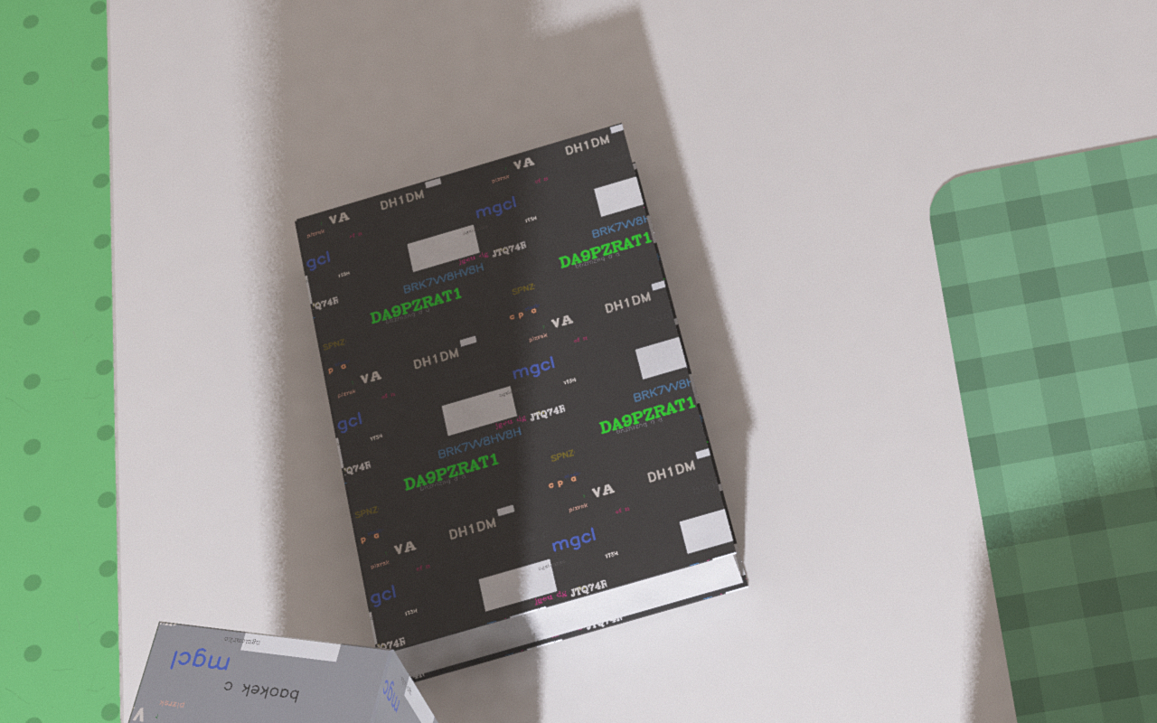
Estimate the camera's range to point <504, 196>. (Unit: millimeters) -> 1150 millimeters.
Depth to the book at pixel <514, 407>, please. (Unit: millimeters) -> Approximately 1104 millimeters.
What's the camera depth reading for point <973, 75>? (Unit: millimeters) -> Estimated at 1167 millimeters.
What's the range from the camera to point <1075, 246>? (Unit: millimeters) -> It's about 1120 millimeters away.
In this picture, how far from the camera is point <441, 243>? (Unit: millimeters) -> The depth is 1145 millimeters.
